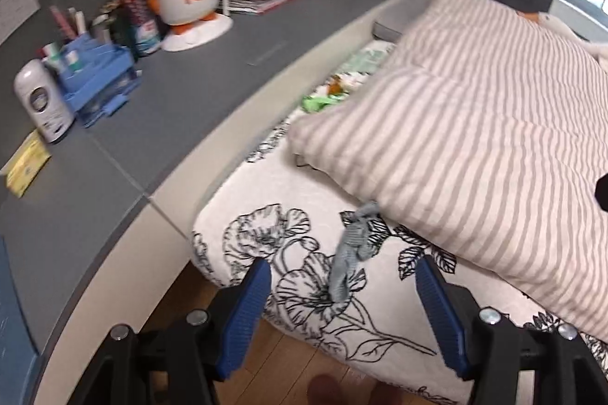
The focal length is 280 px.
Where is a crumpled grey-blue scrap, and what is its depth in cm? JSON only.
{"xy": [353, 249], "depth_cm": 36.8}
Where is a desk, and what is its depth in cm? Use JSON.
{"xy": [193, 89], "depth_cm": 40.7}
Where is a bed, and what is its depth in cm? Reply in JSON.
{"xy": [295, 186], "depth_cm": 41.7}
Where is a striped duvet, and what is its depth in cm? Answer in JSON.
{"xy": [503, 149], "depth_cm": 39.4}
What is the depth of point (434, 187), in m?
0.347
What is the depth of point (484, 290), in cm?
33.8
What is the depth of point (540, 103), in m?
0.536
